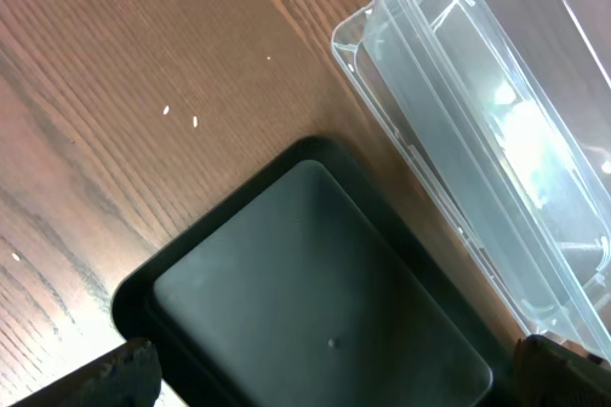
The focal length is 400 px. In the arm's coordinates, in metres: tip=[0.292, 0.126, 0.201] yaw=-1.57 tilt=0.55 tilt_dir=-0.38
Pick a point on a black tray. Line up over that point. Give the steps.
Black tray: at (314, 328)
Going straight down, the gripper lands at: (271, 277)
Offset right in the picture ≈ 0.033 m
Offset up in the picture ≈ -0.039 m
Picture right, in the arm's axes = (cos(yaw), sin(yaw)) = (cos(-1.57), sin(-1.57)) = (0.001, -1.000)
Picture up, in the arm's axes = (-sin(yaw), cos(yaw)) = (1.000, 0.001)
Move = offset right × picture right + offset up × picture up = 0.033 × (0.001, -1.000) + (-0.039) × (1.000, 0.001) = (-0.039, -0.033) m
Target = tip + move = (0.292, 0.126) + (-0.039, -0.033) = (0.253, 0.093) m
Length of the move = √((-0.039)² + (-0.033)²) = 0.051 m
Lined up to begin with (within 0.02 m)? 0.051 ≥ 0.02, so no
